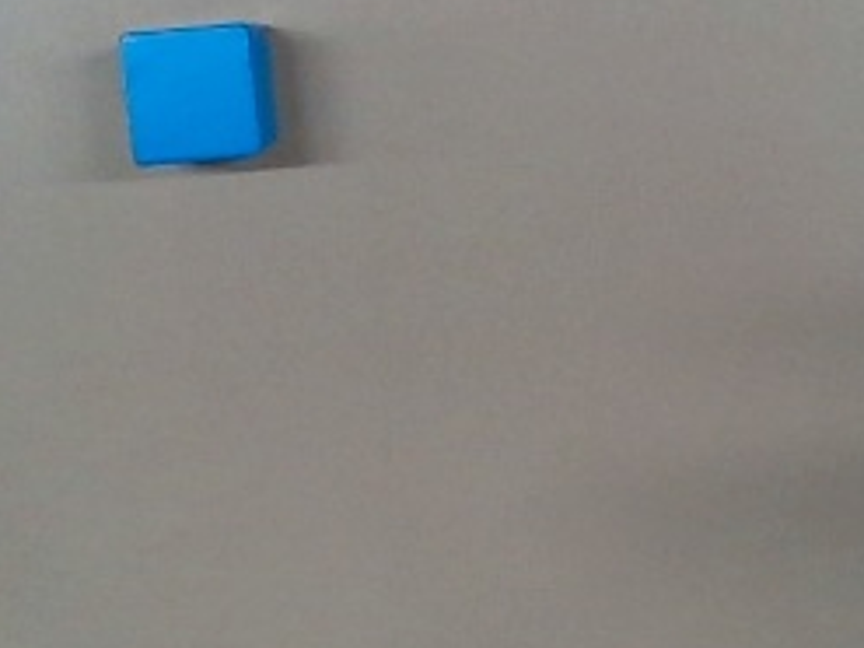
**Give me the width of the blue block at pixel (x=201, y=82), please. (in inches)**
2.1 in

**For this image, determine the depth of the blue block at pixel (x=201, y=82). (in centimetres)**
Somewhere near 50.2 cm.

